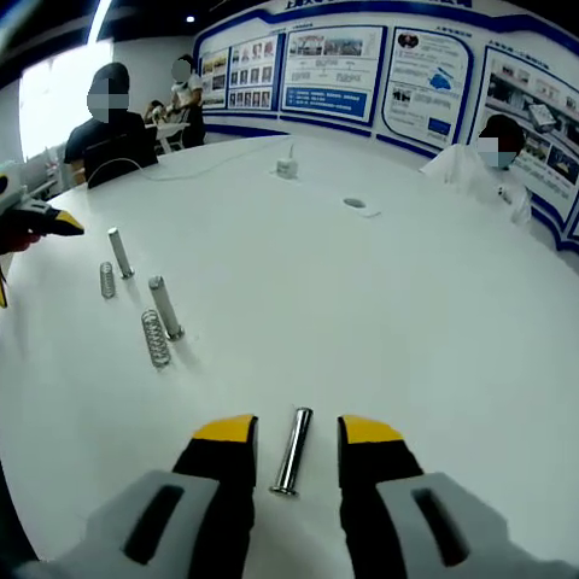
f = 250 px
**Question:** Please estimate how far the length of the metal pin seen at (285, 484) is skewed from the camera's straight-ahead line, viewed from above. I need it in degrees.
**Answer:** 9 deg

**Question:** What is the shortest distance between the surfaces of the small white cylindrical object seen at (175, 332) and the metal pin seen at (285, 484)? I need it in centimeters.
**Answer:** 10.8 centimeters

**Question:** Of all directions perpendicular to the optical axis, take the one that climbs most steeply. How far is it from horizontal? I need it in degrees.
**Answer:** 48 deg

